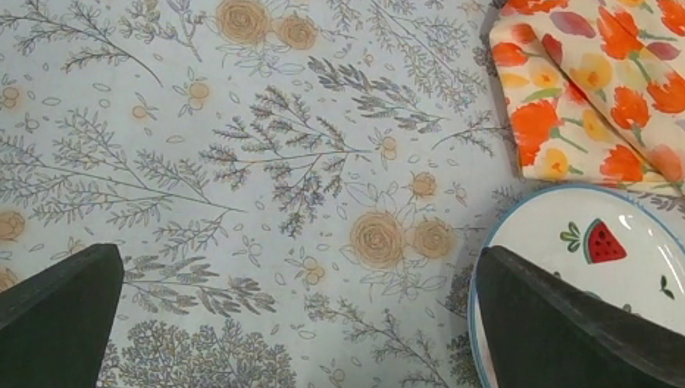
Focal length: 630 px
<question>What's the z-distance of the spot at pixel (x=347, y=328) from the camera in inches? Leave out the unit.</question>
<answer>16.1</answer>
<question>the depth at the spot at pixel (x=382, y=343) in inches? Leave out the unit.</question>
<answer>16.3</answer>
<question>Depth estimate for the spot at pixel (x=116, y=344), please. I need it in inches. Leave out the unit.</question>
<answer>14.2</answer>
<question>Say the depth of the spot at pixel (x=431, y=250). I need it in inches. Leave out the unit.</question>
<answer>17.5</answer>
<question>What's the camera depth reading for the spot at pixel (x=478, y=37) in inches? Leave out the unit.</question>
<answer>20.1</answer>
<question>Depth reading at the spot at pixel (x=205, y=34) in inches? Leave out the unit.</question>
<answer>17.0</answer>
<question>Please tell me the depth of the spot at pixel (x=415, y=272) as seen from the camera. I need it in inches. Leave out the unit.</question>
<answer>17.2</answer>
